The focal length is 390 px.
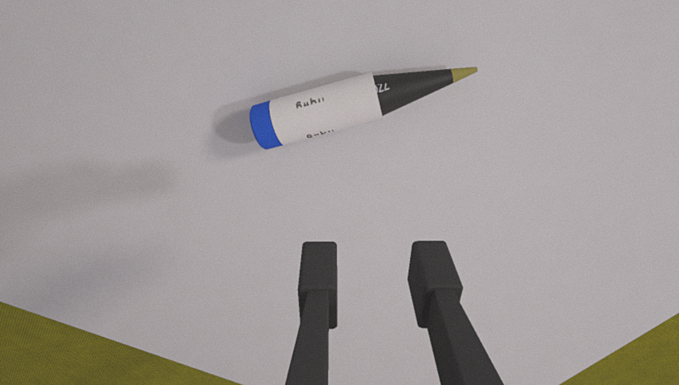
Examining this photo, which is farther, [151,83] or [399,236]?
[399,236]

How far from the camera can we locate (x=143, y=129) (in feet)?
0.56

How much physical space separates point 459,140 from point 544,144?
0.04 metres

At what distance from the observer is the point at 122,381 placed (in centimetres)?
159.4

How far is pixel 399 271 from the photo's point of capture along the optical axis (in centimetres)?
21.5

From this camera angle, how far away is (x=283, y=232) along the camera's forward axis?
200 millimetres

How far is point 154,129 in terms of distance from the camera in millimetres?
169

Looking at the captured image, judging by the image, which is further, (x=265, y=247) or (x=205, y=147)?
(x=265, y=247)

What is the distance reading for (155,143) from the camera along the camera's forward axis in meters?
0.17

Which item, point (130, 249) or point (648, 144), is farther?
point (130, 249)

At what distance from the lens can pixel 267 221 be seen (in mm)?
197

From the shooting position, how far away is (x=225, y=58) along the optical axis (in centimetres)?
15.3

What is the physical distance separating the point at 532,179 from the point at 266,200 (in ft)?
0.42

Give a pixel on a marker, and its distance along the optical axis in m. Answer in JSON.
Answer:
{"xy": [343, 104], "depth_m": 0.144}

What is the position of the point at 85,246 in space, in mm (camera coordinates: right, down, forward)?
(-135, 29, 206)

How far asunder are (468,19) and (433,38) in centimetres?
1.4

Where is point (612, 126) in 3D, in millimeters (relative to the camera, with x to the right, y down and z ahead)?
(118, -29, 168)

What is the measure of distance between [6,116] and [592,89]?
248 millimetres
